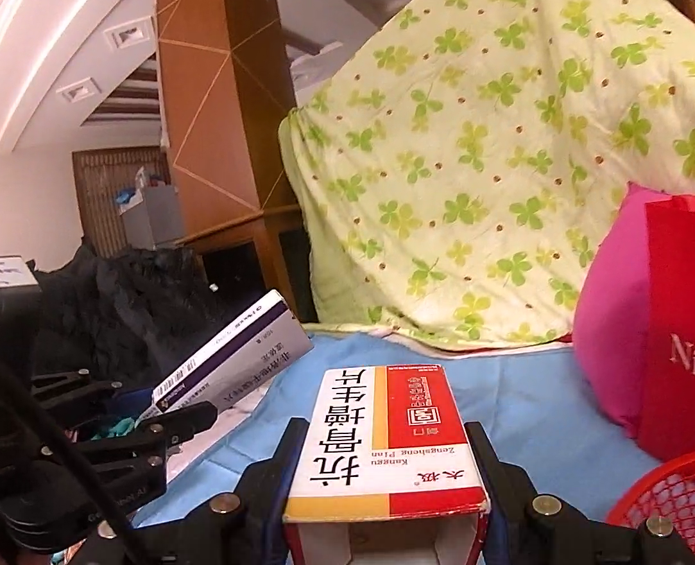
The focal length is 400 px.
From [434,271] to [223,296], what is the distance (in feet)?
2.429

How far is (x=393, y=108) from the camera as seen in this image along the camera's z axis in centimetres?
115.0

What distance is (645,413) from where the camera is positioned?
0.371m

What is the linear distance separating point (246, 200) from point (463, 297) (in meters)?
0.733

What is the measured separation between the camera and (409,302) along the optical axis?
1.055m

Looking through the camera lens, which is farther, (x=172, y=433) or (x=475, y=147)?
(x=475, y=147)

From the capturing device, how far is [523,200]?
1004mm

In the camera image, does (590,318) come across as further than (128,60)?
No

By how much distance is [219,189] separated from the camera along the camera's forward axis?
1.264 meters

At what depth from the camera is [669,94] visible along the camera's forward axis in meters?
0.472

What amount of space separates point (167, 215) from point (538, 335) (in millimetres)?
4141

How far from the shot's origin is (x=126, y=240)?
416.3 cm

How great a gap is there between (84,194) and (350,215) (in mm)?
4113

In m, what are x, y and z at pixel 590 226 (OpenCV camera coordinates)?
(0.585, -0.151, 0.823)

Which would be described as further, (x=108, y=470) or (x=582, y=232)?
(x=582, y=232)

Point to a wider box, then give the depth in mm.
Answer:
(387, 443), 101 mm

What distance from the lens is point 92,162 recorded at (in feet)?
12.597

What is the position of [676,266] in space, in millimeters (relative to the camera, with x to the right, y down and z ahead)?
(317, -26, 286)
